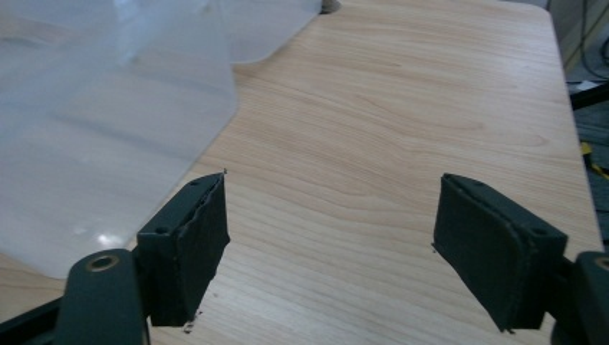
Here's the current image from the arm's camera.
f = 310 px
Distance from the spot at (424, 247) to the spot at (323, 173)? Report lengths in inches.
3 in
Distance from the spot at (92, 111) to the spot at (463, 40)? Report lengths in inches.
13 in
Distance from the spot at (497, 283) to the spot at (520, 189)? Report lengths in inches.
6 in
